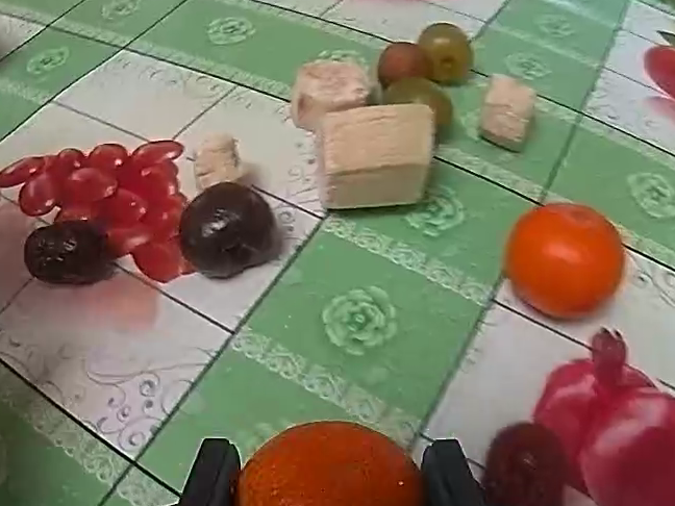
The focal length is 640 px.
**Would rotating the camera to the left push the dark wrinkled fruit @ (227, 229) further from the centre of view?**
No.

**In the camera image, the dark wrinkled fruit @ (227, 229) is absent from which side of the small orange @ (564, 257): left or right?**
Right.

